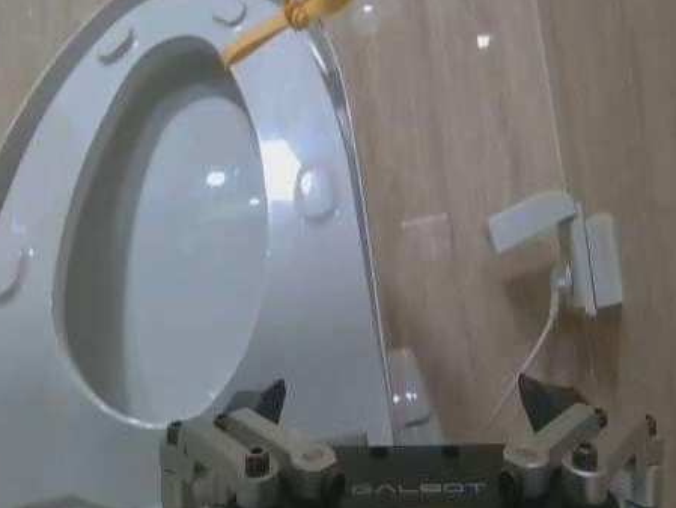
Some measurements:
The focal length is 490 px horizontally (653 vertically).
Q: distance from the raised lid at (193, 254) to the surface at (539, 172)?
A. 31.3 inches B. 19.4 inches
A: B
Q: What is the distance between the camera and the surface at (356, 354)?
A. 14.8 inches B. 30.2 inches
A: A
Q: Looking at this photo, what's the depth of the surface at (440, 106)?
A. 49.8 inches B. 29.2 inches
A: B
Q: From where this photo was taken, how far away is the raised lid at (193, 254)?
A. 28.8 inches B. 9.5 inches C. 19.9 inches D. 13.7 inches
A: C
